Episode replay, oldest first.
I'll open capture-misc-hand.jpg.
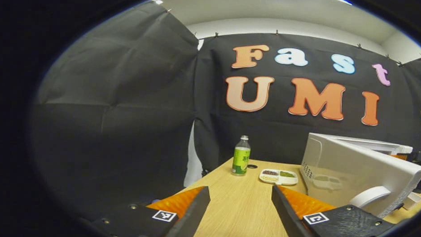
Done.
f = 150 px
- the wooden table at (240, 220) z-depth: 24.9 centimeters
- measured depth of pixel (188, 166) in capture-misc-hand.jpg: 118.9 centimeters
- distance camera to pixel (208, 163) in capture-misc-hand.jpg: 114.4 centimeters
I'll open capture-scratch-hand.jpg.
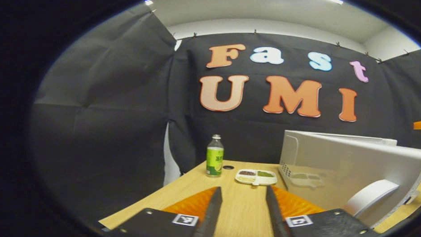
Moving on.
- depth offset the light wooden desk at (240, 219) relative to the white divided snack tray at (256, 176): -27.8 centimeters
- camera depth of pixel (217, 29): 113.3 centimeters
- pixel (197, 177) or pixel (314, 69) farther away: pixel (314, 69)
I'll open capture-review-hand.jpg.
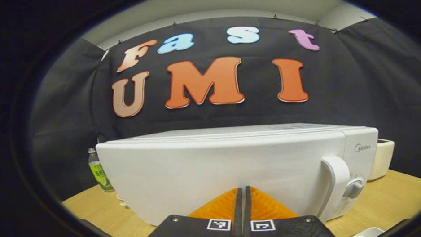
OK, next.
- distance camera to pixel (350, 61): 48.8 centimeters
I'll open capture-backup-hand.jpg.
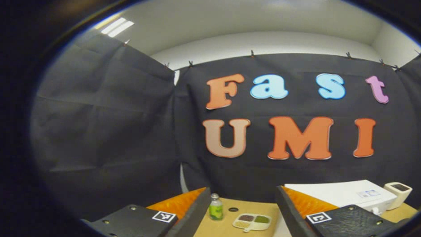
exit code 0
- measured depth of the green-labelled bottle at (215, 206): 57.9 centimeters
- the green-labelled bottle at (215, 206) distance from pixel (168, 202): 61.9 centimeters
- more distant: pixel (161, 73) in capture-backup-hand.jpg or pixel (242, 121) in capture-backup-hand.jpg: pixel (161, 73) in capture-backup-hand.jpg
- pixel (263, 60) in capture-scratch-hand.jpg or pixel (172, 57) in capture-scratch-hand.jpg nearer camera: pixel (263, 60) in capture-scratch-hand.jpg
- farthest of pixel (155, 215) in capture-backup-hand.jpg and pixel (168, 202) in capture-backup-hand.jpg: pixel (168, 202) in capture-backup-hand.jpg
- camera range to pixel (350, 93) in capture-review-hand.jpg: 50.1 centimeters
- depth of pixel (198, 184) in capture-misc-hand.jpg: 43.5 centimeters
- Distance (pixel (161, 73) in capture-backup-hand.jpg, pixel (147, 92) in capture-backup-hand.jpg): 29.3 centimeters
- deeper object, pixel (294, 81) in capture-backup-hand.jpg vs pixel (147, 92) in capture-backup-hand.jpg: pixel (147, 92) in capture-backup-hand.jpg
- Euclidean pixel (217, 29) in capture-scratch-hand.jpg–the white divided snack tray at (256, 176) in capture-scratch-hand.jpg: 139.2 centimeters
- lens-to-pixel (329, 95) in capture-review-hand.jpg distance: 53.7 centimeters
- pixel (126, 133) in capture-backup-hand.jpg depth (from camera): 81.6 centimeters
